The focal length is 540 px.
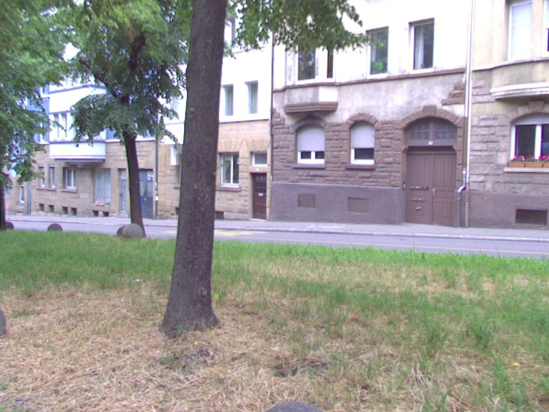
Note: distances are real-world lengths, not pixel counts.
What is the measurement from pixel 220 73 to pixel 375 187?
16.5 meters

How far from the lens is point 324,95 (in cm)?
2155

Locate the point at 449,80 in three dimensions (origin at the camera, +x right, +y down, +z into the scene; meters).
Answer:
(6.00, -4.16, 18.41)

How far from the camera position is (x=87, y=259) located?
918 cm

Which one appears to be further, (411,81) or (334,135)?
(334,135)

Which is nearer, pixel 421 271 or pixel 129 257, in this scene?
pixel 421 271

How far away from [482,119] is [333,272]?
1241cm

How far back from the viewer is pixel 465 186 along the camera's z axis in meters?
18.3

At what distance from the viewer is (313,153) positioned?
22814 millimetres

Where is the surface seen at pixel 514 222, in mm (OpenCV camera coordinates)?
(7593, 507, 17141)

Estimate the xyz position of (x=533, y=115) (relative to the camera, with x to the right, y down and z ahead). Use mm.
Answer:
(8124, -2741, 16899)

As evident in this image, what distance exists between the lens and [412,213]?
65.6 ft

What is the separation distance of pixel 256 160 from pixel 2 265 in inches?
680

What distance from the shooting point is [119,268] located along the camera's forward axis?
27.1ft

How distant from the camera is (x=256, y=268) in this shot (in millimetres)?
7934

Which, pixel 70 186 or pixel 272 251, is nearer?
pixel 272 251

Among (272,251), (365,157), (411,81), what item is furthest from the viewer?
(365,157)

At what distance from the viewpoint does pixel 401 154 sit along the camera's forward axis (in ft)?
64.9

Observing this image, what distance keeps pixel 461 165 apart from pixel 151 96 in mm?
10571

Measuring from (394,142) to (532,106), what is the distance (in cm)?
487

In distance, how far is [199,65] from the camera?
14.7ft

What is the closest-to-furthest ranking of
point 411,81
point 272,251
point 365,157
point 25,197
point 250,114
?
point 272,251
point 411,81
point 365,157
point 250,114
point 25,197

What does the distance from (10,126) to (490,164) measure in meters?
15.4
